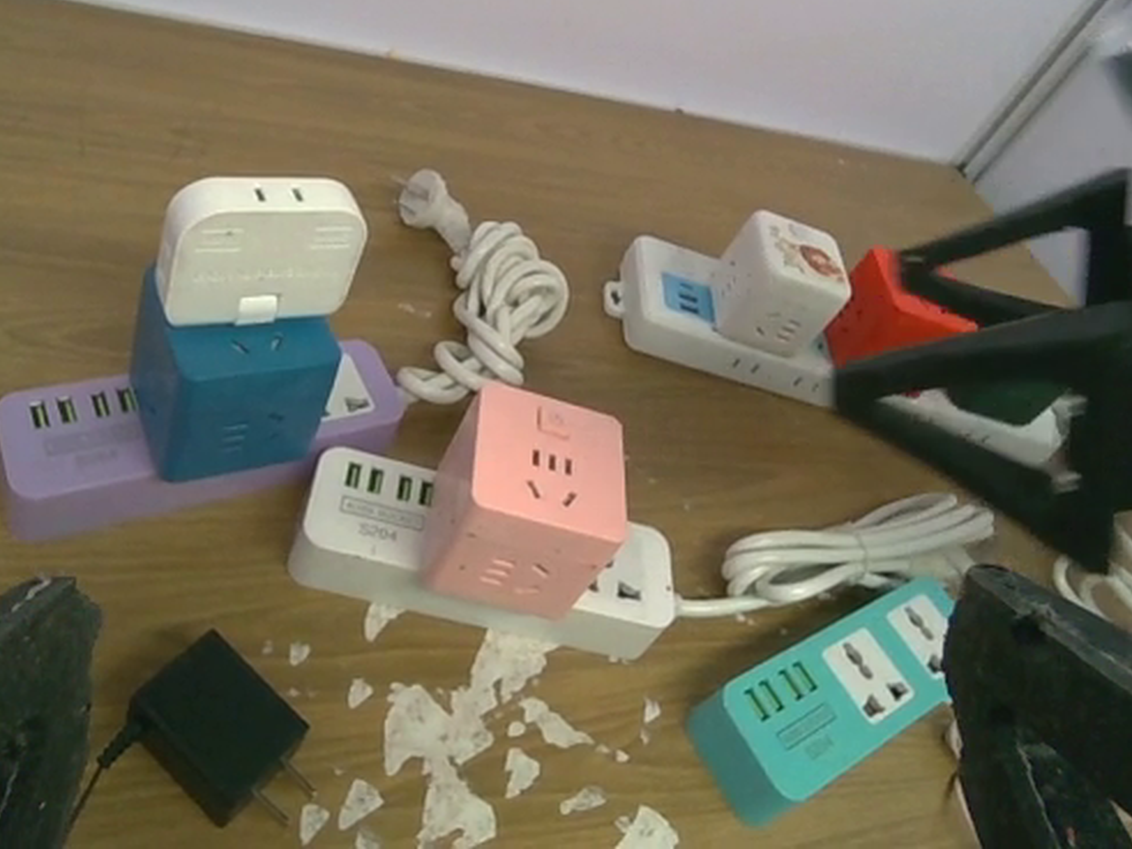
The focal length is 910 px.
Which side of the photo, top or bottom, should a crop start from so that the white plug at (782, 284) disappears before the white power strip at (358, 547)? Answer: Top
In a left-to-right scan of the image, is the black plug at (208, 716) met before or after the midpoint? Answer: Before
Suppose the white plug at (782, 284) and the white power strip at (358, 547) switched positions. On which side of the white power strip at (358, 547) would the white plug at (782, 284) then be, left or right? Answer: Left
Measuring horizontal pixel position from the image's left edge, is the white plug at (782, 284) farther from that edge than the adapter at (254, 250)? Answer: Yes
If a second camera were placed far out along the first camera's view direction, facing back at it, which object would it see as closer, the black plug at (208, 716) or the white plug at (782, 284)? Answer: The white plug
